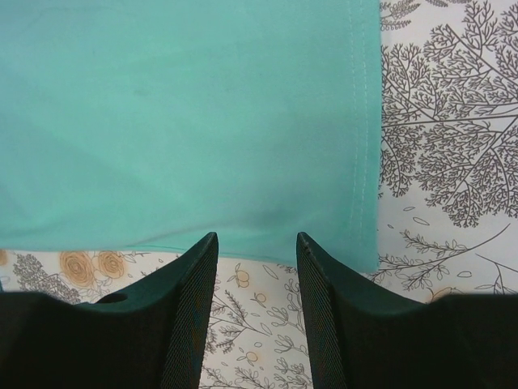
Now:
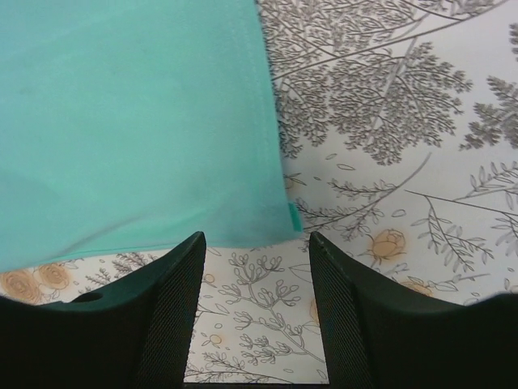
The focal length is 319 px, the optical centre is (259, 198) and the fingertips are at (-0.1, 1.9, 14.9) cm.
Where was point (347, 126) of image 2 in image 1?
[431, 184]
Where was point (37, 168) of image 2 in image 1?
[131, 163]
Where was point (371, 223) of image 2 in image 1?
[434, 278]
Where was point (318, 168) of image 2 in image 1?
[394, 217]
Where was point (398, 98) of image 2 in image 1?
[488, 168]
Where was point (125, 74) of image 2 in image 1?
[237, 92]
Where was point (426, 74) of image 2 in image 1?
out of view
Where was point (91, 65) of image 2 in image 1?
[207, 79]
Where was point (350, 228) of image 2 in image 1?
[413, 278]
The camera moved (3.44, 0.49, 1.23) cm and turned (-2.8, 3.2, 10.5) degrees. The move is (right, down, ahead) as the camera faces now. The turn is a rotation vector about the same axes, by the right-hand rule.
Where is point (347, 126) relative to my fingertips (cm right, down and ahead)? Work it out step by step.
In image 1: (431, 184)
Lens distortion: small
Corrected for the turn = (431, 184) rotated by (2.8, -3.2, -10.5) degrees = (403, 140)
Disparity in x = 403 - 347 = 56 px
Pixels from centre = 403 - 259 = 144 px
Depth = (focal length × move right - pixels from centre × move ahead) / disparity = (319 × 3.44 - 144 × 1.23) / 56 = (1097.36 - 177.12) / 56 = 920.24 / 56 = 16.4 cm
Right of the camera = (x - centre x) × depth / focal length = (347 - 259) × 16.4 / 319 = 4.5 cm
Down from the camera = (y - centre y) × depth / focal length = (126 - 198) × 16.4 / 319 = -3.7 cm
From the fingertips = (right, down, depth) - fingertips = (4.5, -3.7, 16.4) - (-0.1, 1.9, 14.9) = (4.6, -5.6, 1.5) cm
Between the fingers? no
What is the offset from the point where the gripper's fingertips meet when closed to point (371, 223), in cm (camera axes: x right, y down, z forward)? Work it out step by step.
In image 1: (434, 278)
Lens distortion: small
Corrected for the turn = (434, 278) rotated by (2.8, -3.2, -10.5) degrees = (420, 229)
Disparity in x = 420 - 371 = 49 px
Pixels from centre = 420 - 259 = 161 px
Depth = (focal length × move right - pixels from centre × move ahead) / disparity = (319 × 3.44 - 161 × 1.23) / 49 = (1097.36 - 198.03) / 49 = 899.33 / 49 = 18.4 cm
Right of the camera = (x - centre x) × depth / focal length = (371 - 259) × 18.4 / 319 = 6.5 cm
Down from the camera = (y - centre y) × depth / focal length = (223 - 198) × 18.4 / 319 = 1.4 cm
From the fingertips = (right, down, depth) - fingertips = (6.5, 1.4, 18.4) - (-0.1, 1.9, 14.9) = (6.6, -0.5, 3.5) cm
Between the fingers? no
